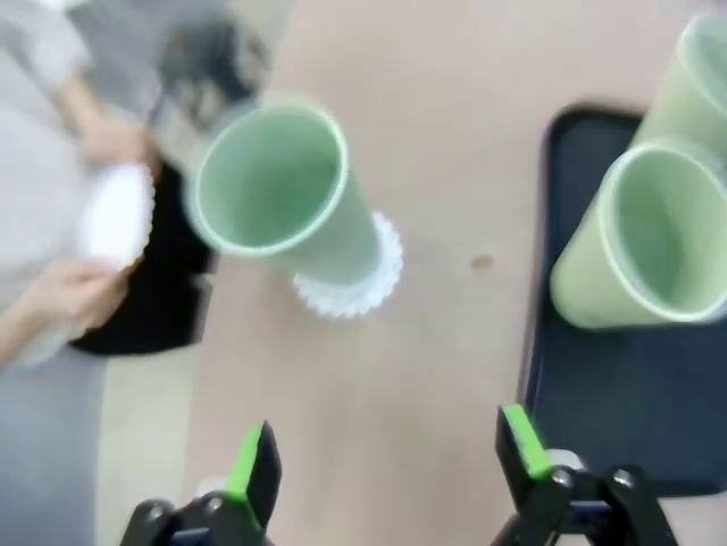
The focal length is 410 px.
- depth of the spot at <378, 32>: 39.6 cm.
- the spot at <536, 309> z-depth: 29.5 cm.
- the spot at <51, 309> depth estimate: 32.1 cm.
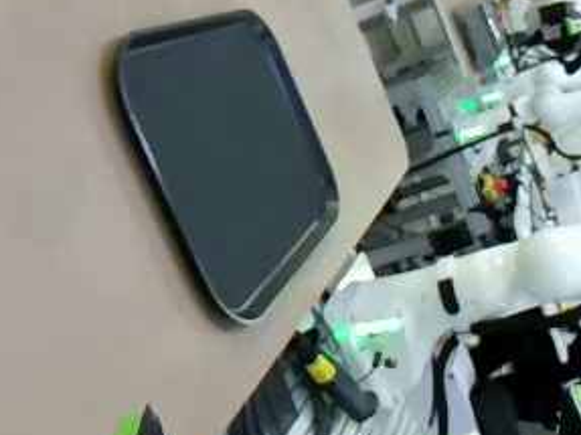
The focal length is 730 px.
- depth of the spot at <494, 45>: 254.5 cm.
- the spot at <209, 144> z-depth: 66.7 cm.
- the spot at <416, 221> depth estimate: 290.0 cm.
